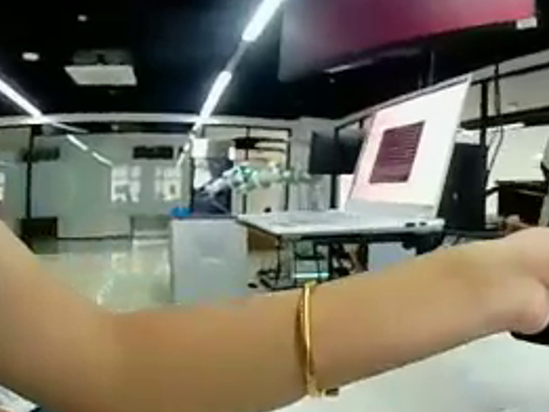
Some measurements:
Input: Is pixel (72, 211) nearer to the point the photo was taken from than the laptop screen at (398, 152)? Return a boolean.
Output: False
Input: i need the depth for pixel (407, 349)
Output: About 20.4 cm.
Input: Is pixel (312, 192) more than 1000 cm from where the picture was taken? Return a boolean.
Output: False
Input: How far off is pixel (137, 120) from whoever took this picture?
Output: About 612.0 cm.
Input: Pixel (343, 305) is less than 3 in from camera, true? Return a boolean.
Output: False
